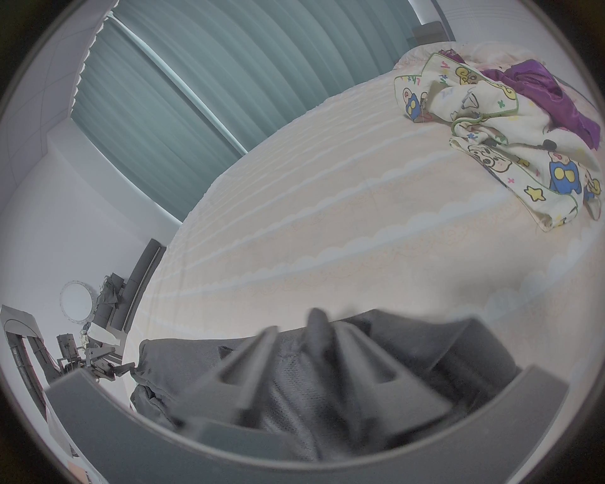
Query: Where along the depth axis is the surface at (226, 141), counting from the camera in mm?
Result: 1309 millimetres
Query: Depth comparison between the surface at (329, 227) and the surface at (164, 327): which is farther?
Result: the surface at (164, 327)
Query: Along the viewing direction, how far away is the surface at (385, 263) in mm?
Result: 115 millimetres
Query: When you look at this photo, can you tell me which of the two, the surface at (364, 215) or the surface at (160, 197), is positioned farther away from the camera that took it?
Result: the surface at (160, 197)
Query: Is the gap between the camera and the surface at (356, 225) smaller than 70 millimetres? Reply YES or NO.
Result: NO
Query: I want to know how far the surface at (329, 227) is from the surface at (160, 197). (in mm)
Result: 2550 millimetres
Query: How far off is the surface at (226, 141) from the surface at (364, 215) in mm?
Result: 1668 millimetres
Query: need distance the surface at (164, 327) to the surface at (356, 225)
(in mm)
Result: 447 millimetres
